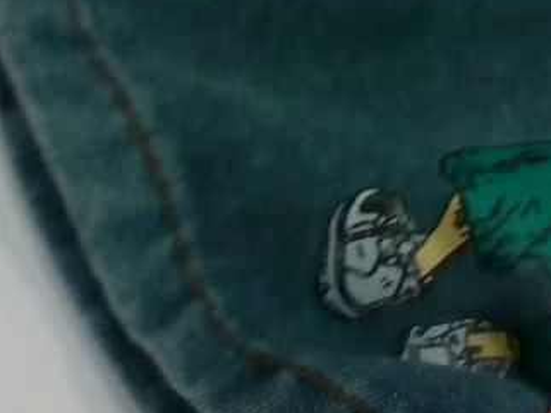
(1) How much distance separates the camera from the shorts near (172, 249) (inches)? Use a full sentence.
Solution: The shorts near (172, 249) sits 7.3 inches from the camera.
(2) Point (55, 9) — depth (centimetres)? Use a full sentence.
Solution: Point (55, 9) has a depth from the camera of 18.5 centimetres.
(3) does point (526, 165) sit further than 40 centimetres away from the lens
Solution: Nope.
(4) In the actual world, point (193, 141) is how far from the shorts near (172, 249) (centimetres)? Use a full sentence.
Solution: Measured point to point, point (193, 141) and the shorts near (172, 249) are 2.0 centimetres apart.
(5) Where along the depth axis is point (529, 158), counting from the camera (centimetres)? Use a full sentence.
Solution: Point (529, 158) lies at roughly 21.9 centimetres from the camera.
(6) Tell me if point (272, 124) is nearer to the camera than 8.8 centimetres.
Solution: Nope.
